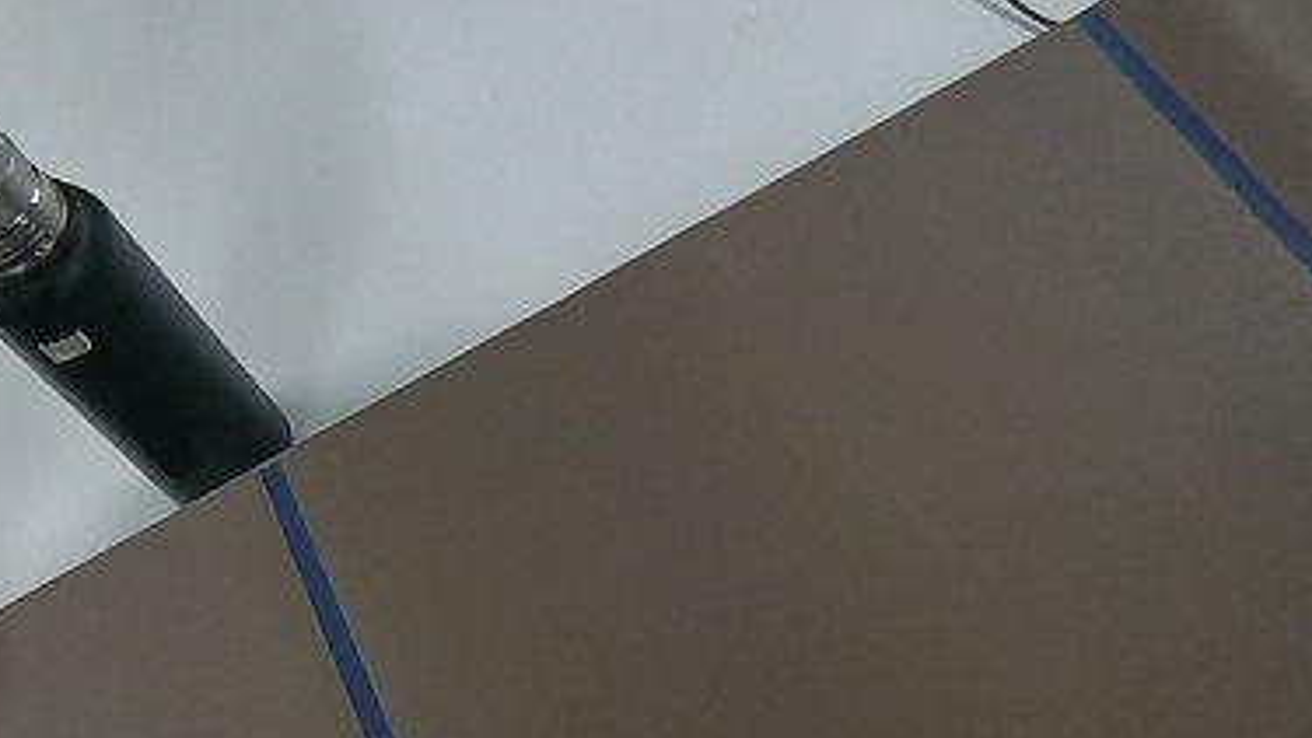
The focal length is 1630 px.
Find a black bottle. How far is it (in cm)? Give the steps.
Pixel: (54, 271)
Endpoints: (36, 370), (150, 257)
Span in the image = √((150 − 36)² + (370 − 257)²) = 161 px
Physical span ≈ 6.8 cm
Distance = focal length × physical span ÷ span in the image = 1630 × 6.8 ÷ 161 = 68.8 cm
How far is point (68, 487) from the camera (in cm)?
84.5
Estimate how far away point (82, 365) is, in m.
0.69
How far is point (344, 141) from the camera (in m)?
0.91
